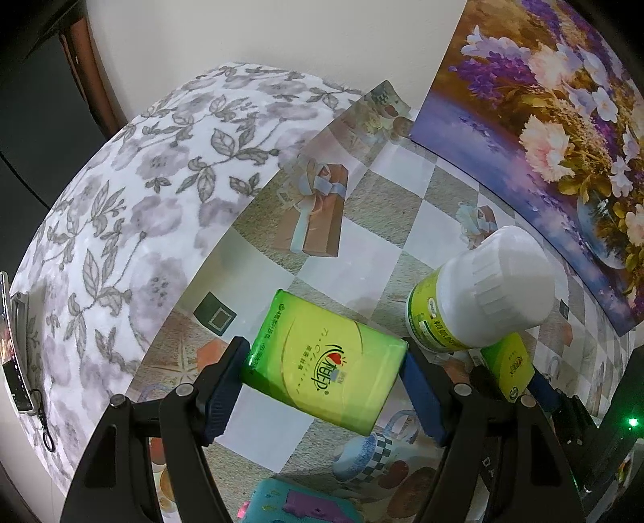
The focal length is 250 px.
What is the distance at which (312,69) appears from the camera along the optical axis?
0.967ft

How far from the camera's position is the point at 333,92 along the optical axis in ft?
0.92

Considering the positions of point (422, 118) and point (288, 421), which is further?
point (422, 118)

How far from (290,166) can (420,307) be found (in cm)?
14.4

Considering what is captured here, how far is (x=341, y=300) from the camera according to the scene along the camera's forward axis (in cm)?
17.8

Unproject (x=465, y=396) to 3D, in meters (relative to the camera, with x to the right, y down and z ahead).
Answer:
(0.049, 0.041, 0.067)

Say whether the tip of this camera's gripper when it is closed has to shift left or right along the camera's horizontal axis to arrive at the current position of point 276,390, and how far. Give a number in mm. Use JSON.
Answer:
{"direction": "left", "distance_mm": 18}

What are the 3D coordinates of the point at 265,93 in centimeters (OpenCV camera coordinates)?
(-7.7, -25.7, 27.0)

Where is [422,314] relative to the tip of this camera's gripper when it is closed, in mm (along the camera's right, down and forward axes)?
(64, -11, 14)

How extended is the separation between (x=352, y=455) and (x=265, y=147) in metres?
0.29

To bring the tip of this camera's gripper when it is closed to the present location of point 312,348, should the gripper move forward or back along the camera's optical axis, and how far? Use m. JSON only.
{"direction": "back", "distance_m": 0.031}

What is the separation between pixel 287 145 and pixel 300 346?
21.4cm

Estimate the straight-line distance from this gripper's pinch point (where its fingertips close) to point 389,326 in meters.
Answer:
0.07

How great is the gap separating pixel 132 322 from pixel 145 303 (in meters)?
0.02

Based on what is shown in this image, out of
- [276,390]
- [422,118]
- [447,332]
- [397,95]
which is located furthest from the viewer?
[397,95]

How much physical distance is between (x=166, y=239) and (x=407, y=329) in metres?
0.21

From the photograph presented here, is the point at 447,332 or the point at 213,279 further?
the point at 213,279

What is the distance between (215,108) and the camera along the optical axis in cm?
25.3

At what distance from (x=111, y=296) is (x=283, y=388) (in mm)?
184

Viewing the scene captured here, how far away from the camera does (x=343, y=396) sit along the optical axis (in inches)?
3.69

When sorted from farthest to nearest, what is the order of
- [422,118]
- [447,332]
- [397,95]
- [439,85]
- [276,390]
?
[397,95] > [422,118] > [439,85] > [447,332] > [276,390]

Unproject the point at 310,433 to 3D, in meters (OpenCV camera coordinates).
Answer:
(-0.007, 0.107, 0.144)

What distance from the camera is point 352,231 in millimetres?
198

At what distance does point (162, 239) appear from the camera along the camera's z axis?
7.23 inches

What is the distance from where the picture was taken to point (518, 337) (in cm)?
15.2

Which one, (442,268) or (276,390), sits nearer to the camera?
(276,390)

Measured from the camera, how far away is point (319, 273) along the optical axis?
0.18 m
